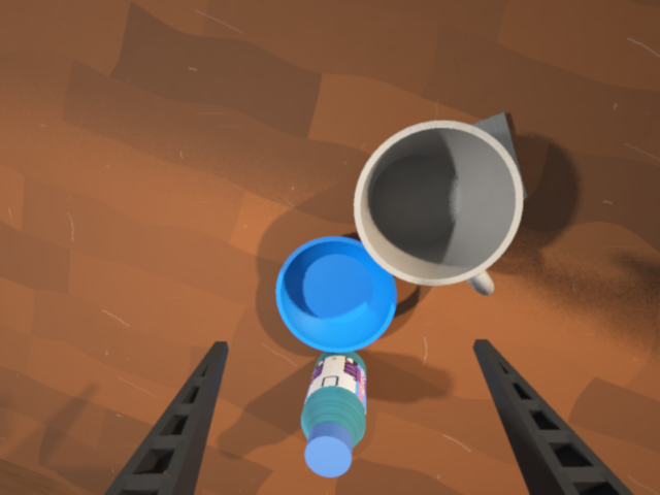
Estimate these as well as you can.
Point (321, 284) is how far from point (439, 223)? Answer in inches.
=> approximately 4.4 in
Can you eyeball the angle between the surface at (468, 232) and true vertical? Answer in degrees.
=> approximately 6°
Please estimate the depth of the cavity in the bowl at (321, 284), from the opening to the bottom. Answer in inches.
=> approximately 0.8 in
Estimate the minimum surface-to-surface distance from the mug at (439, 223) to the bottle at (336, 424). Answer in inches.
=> approximately 3.9 in
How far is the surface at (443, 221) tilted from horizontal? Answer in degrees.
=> approximately 0°
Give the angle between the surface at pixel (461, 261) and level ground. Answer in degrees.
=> approximately 87°
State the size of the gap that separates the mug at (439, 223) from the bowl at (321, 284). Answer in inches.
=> approximately 0.3 in
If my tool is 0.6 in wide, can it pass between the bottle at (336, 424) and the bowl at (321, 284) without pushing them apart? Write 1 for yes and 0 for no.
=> 0
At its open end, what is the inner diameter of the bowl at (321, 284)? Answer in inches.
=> approximately 3.6 in
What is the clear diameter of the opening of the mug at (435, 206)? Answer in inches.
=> approximately 3.4 in
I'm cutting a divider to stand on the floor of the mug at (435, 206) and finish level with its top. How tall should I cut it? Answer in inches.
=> approximately 3.3 in
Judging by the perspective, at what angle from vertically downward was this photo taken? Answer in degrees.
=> approximately 12°
